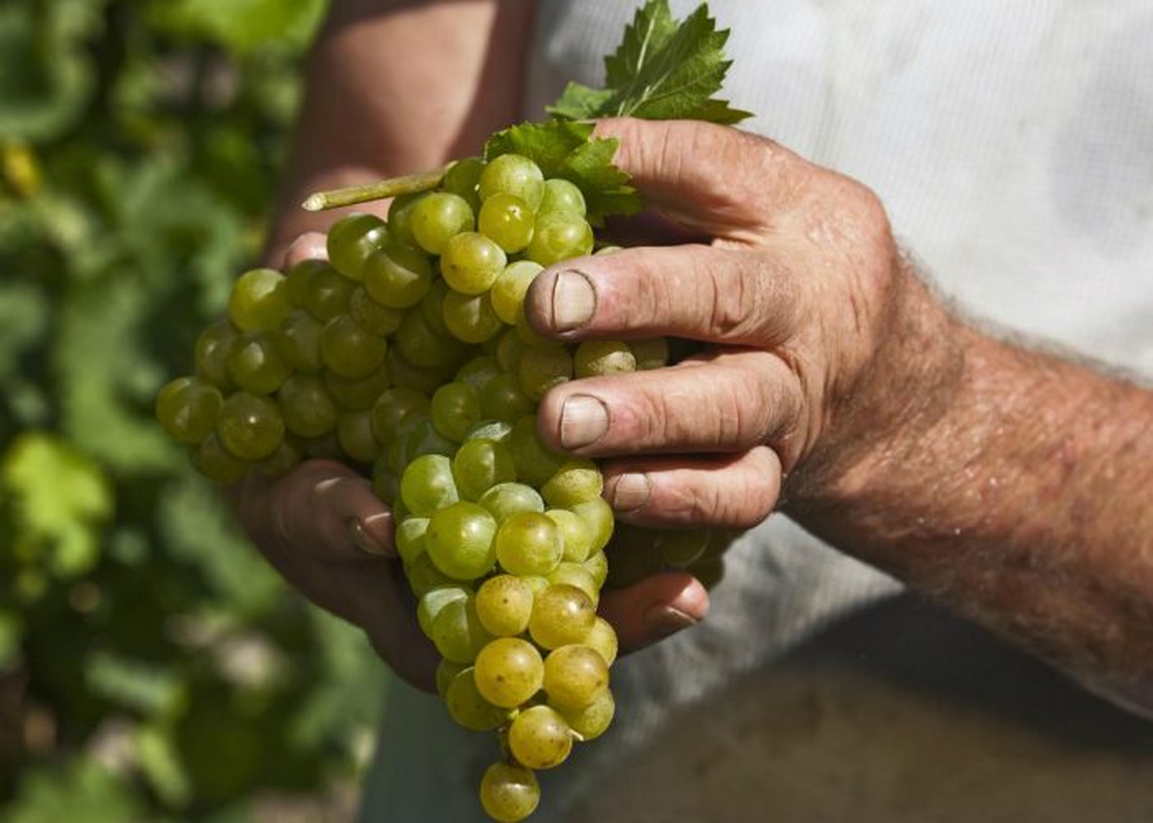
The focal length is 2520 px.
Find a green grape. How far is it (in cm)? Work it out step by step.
Location: (462, 540)
Opposite edges: (455, 502), (468, 578)
Size in the image = sqrt((468 - 455)^2 + (578 - 502)^2) = 77 px
True size ≈ 1.8 cm
Distance = focal length * true size / size in the image = 2520 * 1.8 / 77 = 58.9 cm
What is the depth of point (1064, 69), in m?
0.783
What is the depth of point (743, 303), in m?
0.604
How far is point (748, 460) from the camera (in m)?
0.621
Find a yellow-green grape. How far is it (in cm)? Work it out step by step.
Location: (508, 672)
Opposite edges: (488, 700), (529, 642)
Size in the image = sqrt((529 - 488)^2 + (700 - 642)^2) = 71 px
True size ≈ 1.6 cm
Distance = focal length * true size / size in the image = 2520 * 1.6 / 71 = 56.8 cm
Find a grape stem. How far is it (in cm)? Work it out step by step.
Location: (374, 191)
Opposite edges: (300, 204), (443, 176)
Size in the image = sqrt((443 - 300)^2 + (204 - 176)^2) = 146 px
True size ≈ 3.6 cm
Distance = focal length * true size / size in the image = 2520 * 3.6 / 146 = 62.1 cm
